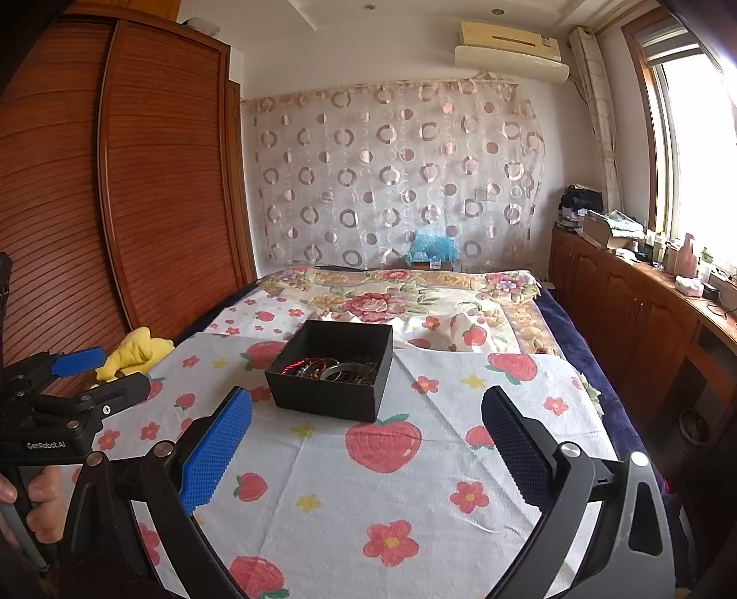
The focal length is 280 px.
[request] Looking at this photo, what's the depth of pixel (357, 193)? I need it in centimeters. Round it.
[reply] The depth is 200 cm.
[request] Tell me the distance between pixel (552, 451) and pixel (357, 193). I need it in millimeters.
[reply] About 2148 mm.
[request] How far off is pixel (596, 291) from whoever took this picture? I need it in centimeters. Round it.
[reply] About 126 cm from the camera.
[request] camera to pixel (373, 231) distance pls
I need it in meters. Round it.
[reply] 2.11 m from the camera.
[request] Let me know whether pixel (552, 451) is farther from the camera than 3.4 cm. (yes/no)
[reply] Yes.
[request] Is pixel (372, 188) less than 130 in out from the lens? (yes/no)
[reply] Yes.
